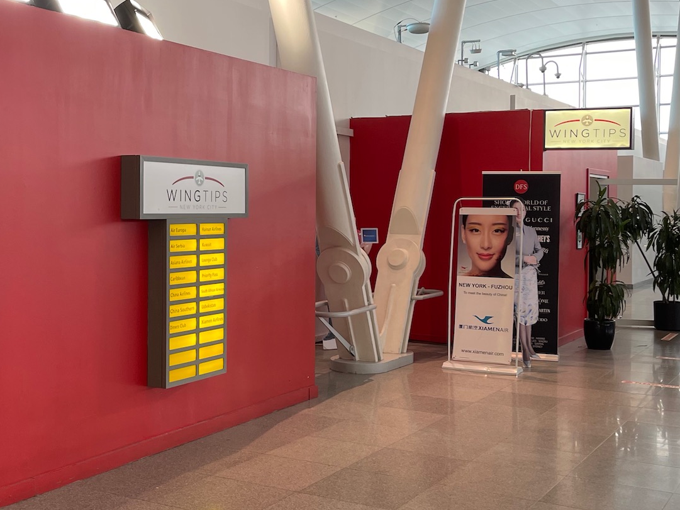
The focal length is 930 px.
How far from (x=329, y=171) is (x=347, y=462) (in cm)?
303

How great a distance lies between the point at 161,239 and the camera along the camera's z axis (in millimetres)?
5670

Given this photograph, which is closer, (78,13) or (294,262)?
(78,13)

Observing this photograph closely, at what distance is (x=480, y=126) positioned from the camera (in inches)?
431

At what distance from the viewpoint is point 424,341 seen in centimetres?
1121

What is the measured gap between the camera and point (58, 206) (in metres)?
5.01

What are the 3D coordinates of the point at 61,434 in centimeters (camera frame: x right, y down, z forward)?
(-154, 100, 508)

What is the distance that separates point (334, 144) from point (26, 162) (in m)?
3.69

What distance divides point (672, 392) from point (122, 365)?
492 centimetres

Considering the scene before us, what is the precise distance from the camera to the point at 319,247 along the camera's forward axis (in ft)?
29.9

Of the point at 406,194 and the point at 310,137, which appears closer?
the point at 310,137

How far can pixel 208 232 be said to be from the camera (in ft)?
20.1

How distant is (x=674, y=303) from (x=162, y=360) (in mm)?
8376

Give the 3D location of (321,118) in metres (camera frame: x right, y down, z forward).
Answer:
(-0.16, -1.16, 7.93)

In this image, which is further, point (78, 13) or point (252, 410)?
point (252, 410)

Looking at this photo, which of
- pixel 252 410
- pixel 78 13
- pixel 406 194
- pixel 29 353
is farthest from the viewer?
pixel 406 194

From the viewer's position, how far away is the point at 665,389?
839cm

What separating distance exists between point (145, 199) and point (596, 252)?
6488 mm

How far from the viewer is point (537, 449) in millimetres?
6204

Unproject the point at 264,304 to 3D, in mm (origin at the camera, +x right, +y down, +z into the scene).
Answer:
(-568, 366, 6976)

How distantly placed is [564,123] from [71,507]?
7.65 meters

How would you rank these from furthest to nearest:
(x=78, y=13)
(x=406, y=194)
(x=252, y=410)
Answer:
(x=406, y=194)
(x=252, y=410)
(x=78, y=13)

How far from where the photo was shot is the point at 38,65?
190 inches
